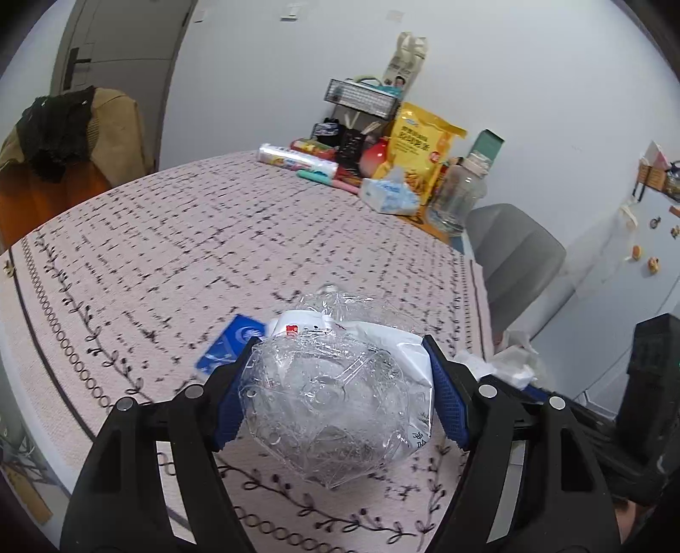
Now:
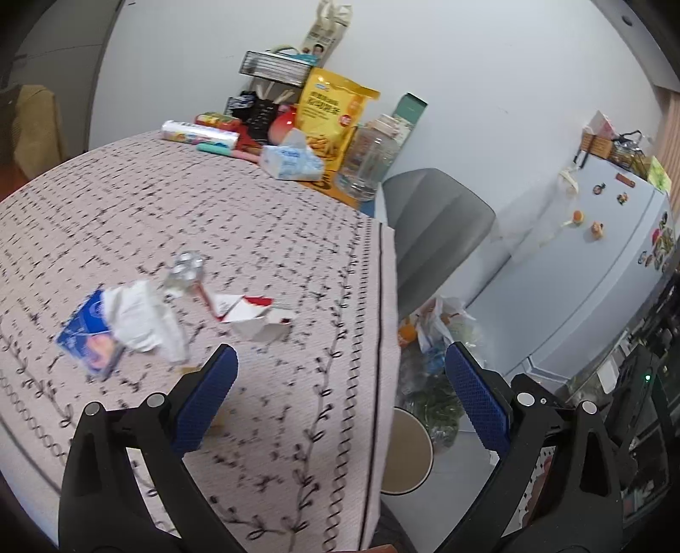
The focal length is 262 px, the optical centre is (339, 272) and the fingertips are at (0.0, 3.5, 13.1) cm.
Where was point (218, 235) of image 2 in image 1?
[343, 267]
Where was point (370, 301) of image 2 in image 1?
[474, 335]
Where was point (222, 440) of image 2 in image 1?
[375, 460]
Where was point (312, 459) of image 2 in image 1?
[441, 470]
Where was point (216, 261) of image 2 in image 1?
[349, 293]
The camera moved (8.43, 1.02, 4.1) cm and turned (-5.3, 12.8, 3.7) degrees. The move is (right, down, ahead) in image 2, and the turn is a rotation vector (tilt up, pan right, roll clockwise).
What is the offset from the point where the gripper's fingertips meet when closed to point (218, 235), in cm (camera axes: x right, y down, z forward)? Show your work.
In image 1: (343, 267)
Lens distortion: too large to triangulate
Depth ~ 32.1 cm
Right of the camera ~ -16.3 cm
Down from the camera ~ -4.9 cm
From the fingertips = (right, down, depth) - fingertips = (-16.3, -4.9, 32.1) - (0.0, 3.5, 13.1) = (-16.3, -8.4, 19.0) cm
Would closing now pinch that exact spot? no
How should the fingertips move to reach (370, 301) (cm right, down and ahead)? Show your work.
In image 1: (474, 335)
Lens distortion: too large to triangulate
Depth ~ 36.0 cm
Right of the camera = (x - centre x) * depth / focal length = (370 - 339) * 36.0 / 262 = 4.3 cm
Down from the camera = (y - centre y) * depth / focal length = (301 - 272) * 36.0 / 262 = 4.0 cm
From the fingertips = (right, down, depth) - fingertips = (4.3, 4.0, 36.0) - (0.0, 3.5, 13.1) = (4.3, 0.5, 22.9) cm
Would closing now pinch that exact spot? no
